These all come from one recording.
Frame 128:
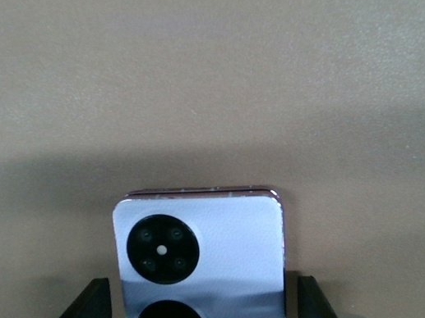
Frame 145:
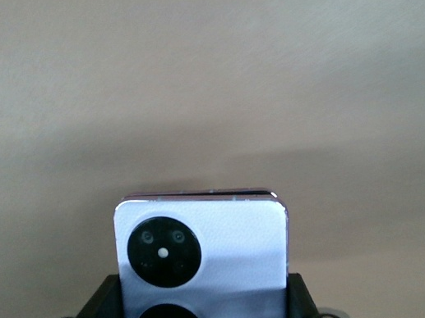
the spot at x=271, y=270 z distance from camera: 4.9 inches
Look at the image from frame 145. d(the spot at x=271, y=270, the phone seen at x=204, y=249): 1.1 inches
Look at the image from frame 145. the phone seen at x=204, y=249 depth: 4.9 inches
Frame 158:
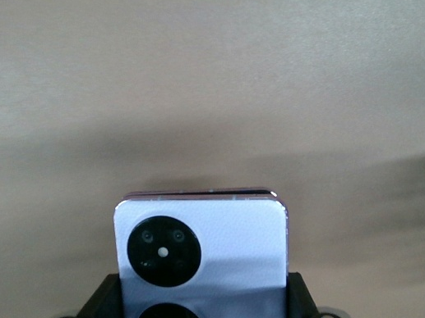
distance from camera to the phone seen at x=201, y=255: 4.9 inches
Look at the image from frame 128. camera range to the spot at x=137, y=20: 5.5 inches
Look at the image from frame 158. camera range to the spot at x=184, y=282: 5.0 inches
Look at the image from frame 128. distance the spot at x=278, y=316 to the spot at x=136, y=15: 5.5 inches
